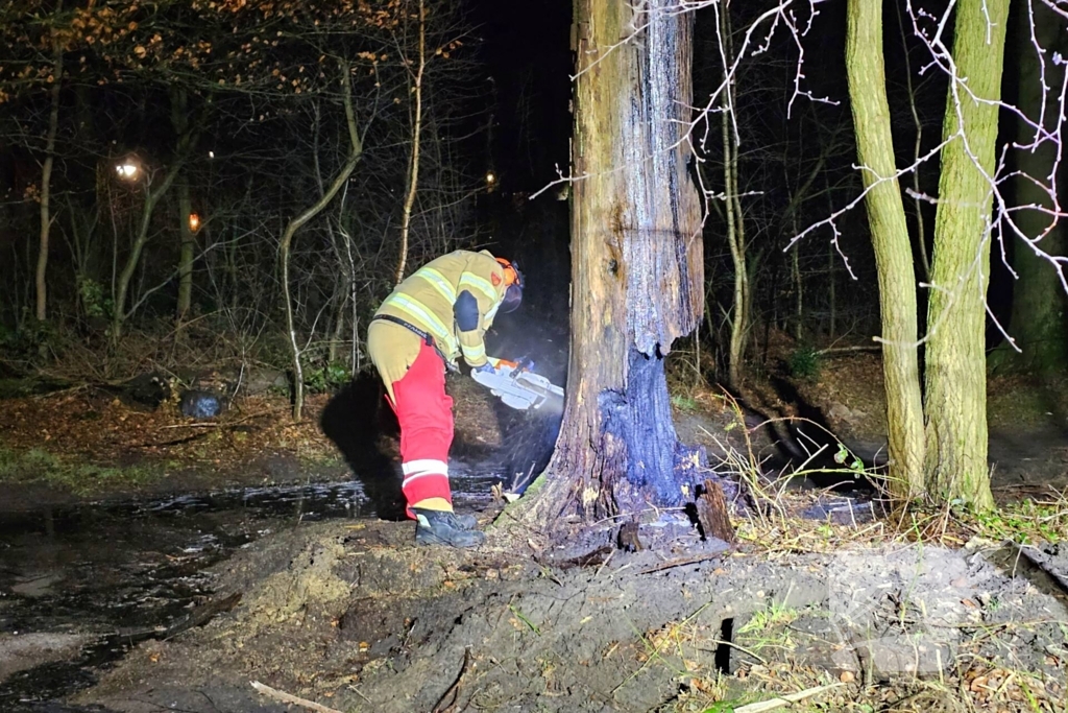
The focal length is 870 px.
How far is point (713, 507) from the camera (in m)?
4.840
